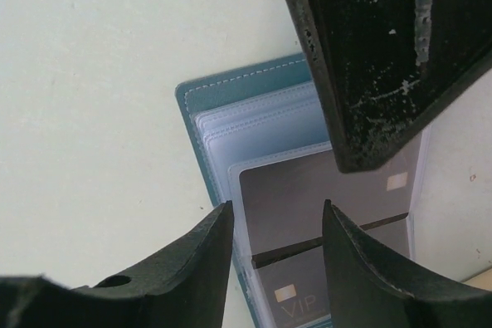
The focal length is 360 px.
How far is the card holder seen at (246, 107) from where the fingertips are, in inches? 1.8 inches
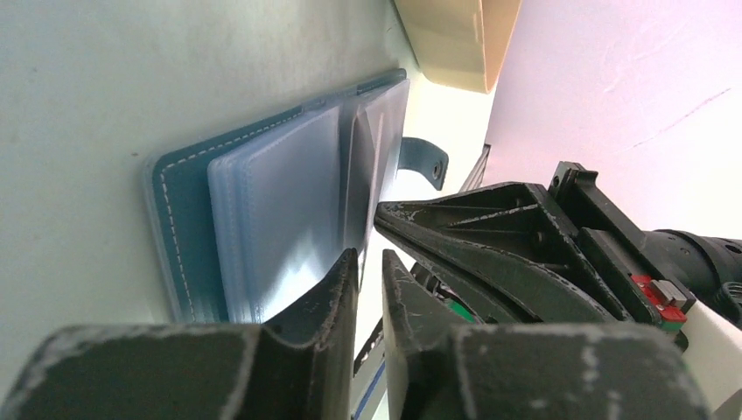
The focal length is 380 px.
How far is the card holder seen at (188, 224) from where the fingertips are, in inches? 2.8 inches
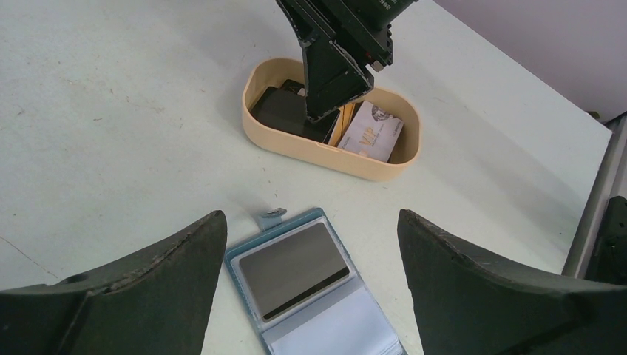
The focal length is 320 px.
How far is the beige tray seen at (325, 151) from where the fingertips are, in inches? 6.4 inches
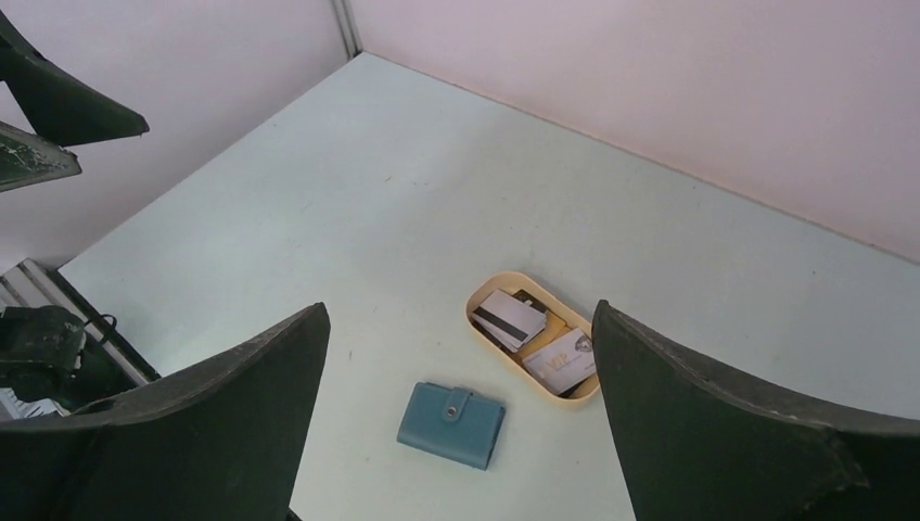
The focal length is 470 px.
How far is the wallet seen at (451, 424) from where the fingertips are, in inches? 16.1 inches
